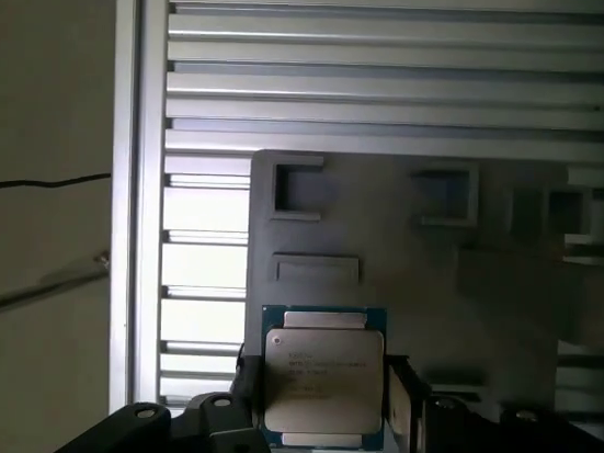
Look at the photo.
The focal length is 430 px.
The distance from the chip at x=323, y=380 to the point at x=169, y=32 is 10 inches.
In camera coordinates, the point at x=217, y=383 has a depth of 12 inches.
The point at x=259, y=114 sits deeper in the scene than the point at x=129, y=441, by 8 inches.
The point at x=169, y=32 sits 12 inches from the camera.
Of the chip at x=323, y=380 and the point at x=66, y=98, the camera is farther from the point at x=66, y=98.
Along the camera's viewing axis, the point at x=500, y=237 is 12 inches out.
From the viewpoint of this photo, the point at x=338, y=316 is 6 inches away.
